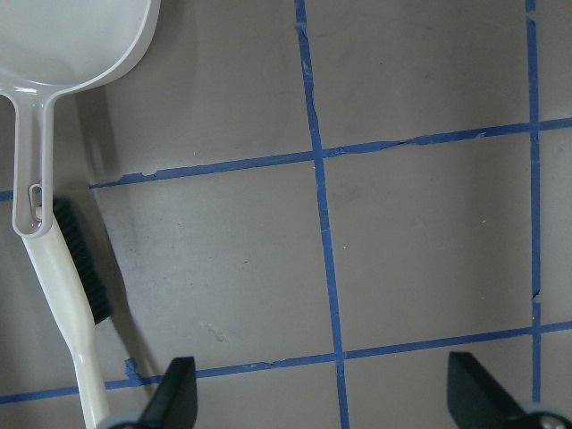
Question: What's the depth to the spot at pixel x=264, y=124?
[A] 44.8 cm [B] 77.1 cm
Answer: [A] 44.8 cm

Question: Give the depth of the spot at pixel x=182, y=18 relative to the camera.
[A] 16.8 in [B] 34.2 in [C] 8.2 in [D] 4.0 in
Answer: [A] 16.8 in

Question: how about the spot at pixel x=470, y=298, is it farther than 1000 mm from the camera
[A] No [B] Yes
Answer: [A] No

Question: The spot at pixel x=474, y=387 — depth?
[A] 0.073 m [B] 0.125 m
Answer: [B] 0.125 m

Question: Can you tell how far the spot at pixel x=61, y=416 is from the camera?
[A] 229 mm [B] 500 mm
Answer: [B] 500 mm

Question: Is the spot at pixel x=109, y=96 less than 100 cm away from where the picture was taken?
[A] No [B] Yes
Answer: [B] Yes

